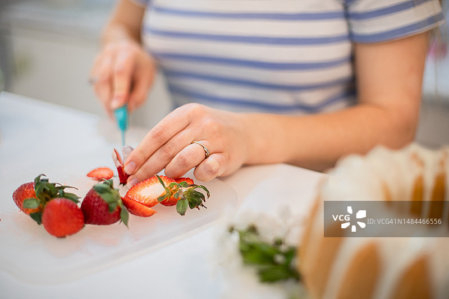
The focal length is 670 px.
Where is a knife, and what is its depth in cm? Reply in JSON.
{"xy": [122, 120], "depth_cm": 93.7}
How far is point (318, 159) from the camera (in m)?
0.900
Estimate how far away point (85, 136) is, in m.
0.945
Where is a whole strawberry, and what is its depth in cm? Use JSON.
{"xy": [39, 196], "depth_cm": 66.8}
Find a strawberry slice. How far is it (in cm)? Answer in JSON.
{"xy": [149, 191], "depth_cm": 71.1}
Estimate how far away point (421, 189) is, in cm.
51.8
